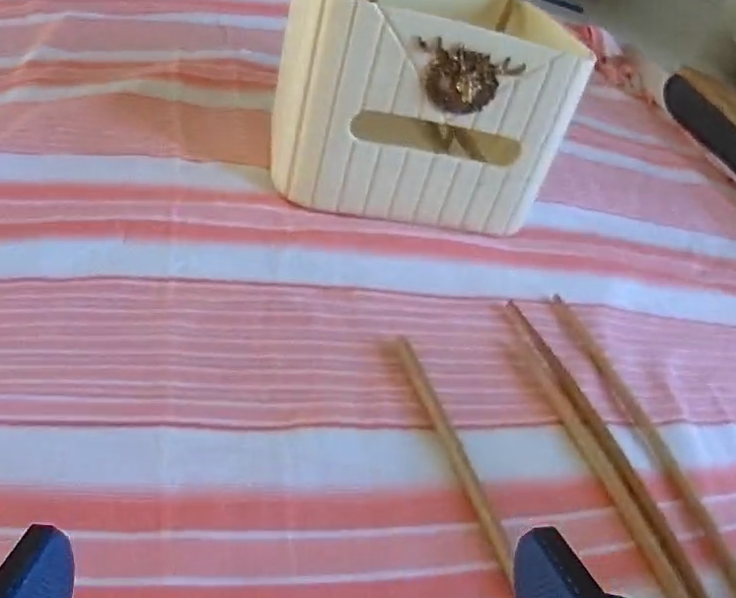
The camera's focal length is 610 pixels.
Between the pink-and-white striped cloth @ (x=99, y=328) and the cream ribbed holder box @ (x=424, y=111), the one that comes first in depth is the pink-and-white striped cloth.
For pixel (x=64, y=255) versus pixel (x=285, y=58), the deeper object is pixel (x=285, y=58).
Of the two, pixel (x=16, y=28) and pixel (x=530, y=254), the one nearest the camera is pixel (x=530, y=254).
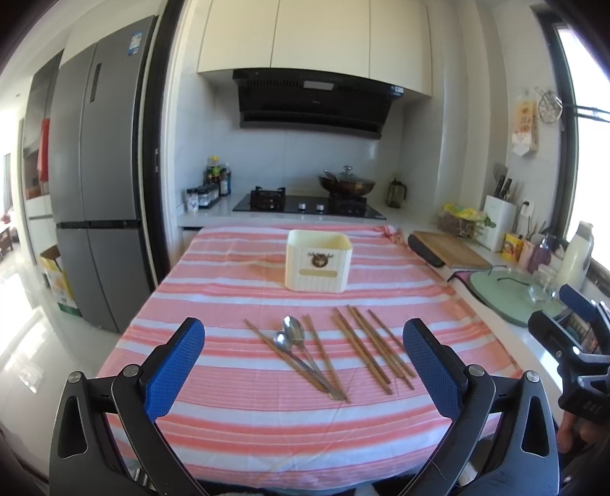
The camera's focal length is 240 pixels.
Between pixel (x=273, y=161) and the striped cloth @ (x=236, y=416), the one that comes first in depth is the striped cloth @ (x=236, y=416).
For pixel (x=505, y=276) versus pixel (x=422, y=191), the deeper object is pixel (x=422, y=191).
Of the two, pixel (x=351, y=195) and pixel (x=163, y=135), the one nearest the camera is pixel (x=163, y=135).
